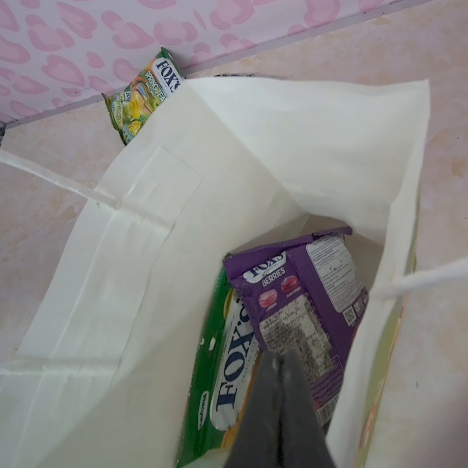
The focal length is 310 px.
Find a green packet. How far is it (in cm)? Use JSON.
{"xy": [132, 106], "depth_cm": 53.8}
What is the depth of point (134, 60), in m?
0.581
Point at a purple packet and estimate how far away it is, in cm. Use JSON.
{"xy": [300, 287], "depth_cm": 26.6}
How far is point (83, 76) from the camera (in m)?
0.618
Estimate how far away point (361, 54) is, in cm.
44.8
